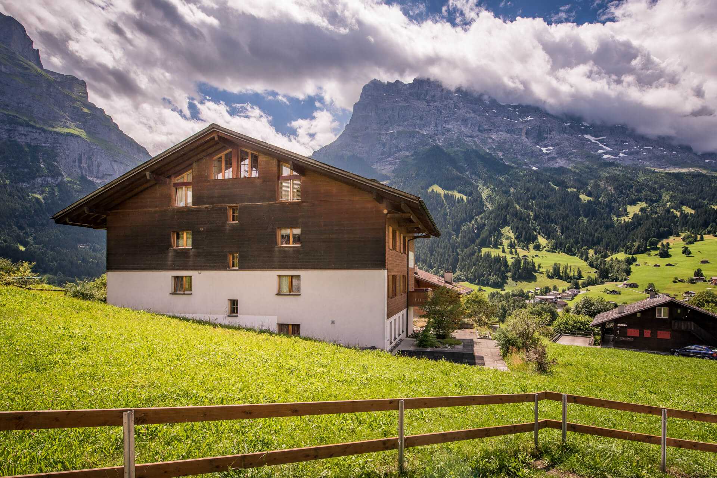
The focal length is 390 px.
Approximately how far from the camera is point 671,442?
6859mm

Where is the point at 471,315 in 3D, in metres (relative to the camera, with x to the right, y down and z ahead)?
(11.10, 7.46, 37.81)

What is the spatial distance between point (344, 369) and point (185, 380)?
17.4ft

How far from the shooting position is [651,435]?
673 cm

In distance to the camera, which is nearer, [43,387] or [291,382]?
[43,387]

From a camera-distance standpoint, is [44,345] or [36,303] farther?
[36,303]

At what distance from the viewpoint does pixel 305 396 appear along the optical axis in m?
9.21

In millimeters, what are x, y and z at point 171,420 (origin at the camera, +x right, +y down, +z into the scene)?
(-2008, 1950, 4141)

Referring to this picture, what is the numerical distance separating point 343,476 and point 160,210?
24.0 metres

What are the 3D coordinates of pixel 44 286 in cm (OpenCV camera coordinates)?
(-2481, 377, 3048)

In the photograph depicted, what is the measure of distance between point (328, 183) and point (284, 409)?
18.5 metres

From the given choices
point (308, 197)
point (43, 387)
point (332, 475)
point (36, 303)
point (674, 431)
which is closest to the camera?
point (332, 475)

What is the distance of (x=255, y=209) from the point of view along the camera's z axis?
23.5 meters

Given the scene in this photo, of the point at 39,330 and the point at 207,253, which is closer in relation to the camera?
the point at 39,330

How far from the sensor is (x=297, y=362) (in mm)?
12984

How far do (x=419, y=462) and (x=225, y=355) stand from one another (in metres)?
8.22

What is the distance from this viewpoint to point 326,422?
7578 millimetres

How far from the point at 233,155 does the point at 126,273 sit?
10.8m

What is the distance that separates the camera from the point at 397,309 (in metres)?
26.8

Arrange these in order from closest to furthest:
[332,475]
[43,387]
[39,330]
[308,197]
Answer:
[332,475], [43,387], [39,330], [308,197]

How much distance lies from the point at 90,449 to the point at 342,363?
30.3ft

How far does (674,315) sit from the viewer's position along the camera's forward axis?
56.1 meters

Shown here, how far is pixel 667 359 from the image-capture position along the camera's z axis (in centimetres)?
3347
